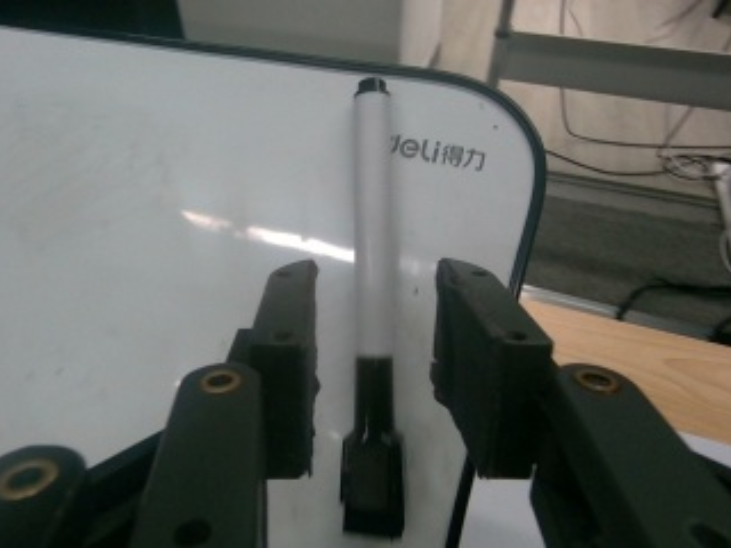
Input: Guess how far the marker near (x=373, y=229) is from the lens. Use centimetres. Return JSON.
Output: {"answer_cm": 13.6}
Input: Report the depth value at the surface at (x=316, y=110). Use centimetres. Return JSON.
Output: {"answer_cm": 14.9}
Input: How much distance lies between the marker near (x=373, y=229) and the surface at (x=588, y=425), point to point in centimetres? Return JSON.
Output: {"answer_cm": 8.4}
